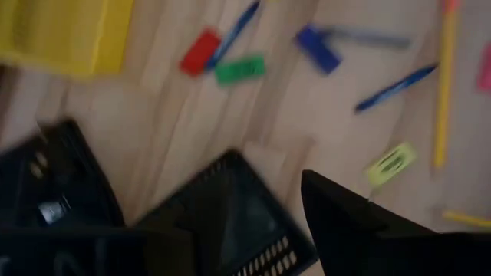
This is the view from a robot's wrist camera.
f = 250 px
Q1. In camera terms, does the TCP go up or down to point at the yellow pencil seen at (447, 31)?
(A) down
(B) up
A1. B

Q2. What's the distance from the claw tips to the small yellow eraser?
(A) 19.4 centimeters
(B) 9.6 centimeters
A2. A

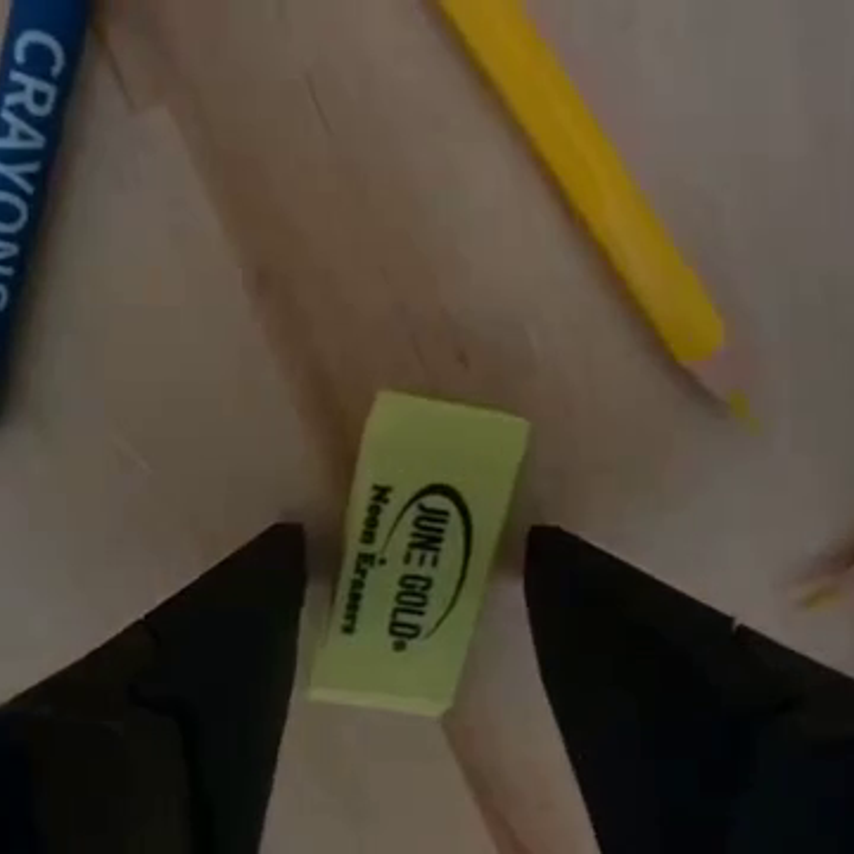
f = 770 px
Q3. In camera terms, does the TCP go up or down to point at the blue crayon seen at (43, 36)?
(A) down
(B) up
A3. B

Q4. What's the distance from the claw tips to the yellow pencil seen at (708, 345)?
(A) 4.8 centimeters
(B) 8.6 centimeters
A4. A

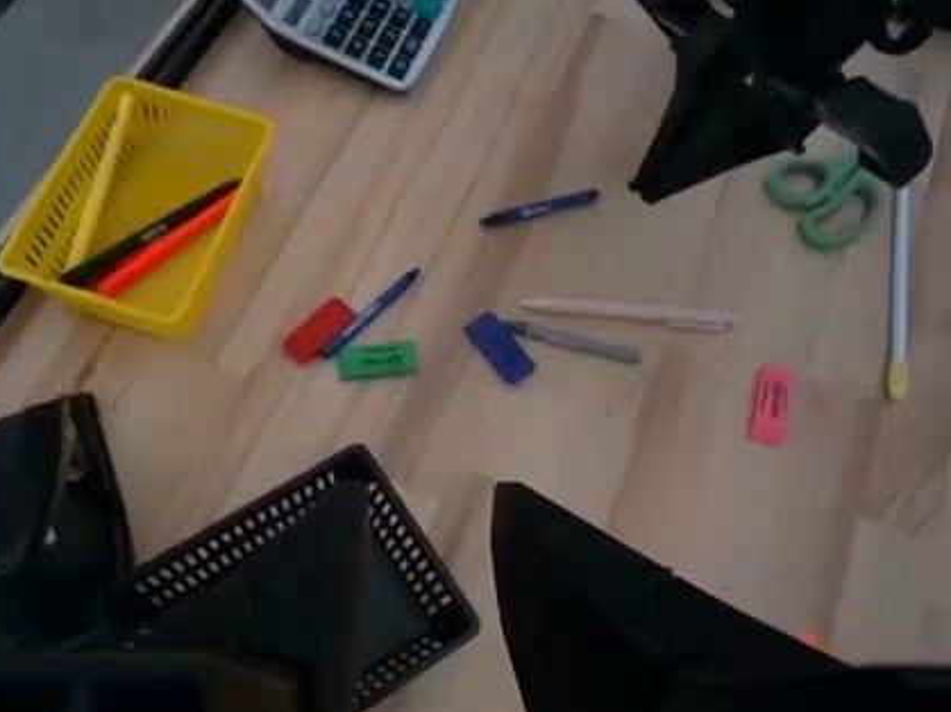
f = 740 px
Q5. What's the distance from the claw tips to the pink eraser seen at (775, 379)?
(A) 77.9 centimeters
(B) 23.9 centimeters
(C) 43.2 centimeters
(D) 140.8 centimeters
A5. C

